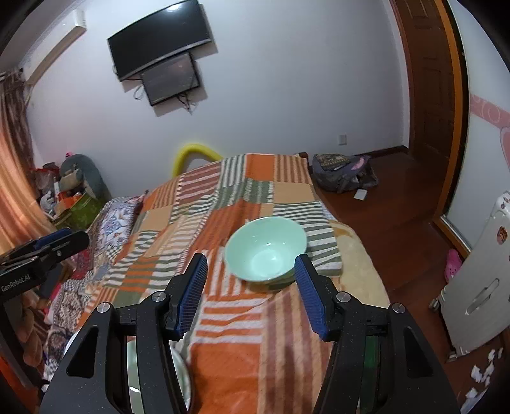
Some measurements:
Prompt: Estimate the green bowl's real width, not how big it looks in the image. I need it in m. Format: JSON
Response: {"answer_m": 0.145}

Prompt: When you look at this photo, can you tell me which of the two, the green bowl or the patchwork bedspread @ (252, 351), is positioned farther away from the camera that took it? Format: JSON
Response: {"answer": "green bowl"}

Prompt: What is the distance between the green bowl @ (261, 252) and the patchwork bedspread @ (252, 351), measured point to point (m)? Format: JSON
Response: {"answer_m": 0.195}

